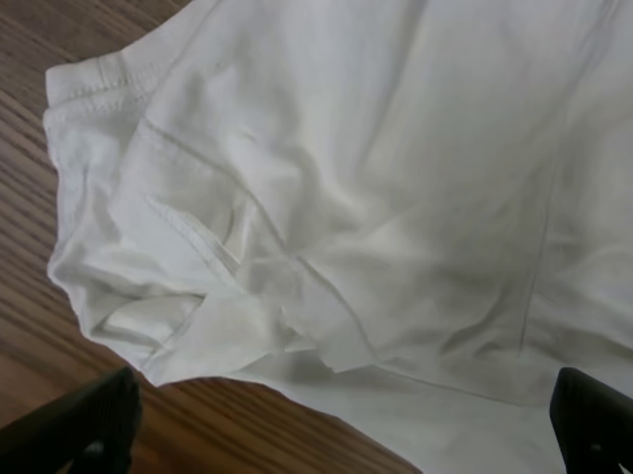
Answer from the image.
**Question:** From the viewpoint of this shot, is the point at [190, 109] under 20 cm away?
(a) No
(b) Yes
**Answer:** b

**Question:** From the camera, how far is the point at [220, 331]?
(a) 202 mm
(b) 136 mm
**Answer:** a

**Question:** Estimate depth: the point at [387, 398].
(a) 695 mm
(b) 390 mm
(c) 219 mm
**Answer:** c

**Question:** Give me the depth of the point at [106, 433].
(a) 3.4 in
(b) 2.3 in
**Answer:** a

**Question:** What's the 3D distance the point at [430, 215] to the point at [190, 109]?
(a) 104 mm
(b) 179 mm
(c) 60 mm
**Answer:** a

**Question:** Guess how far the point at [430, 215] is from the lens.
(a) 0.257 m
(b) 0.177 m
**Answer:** b

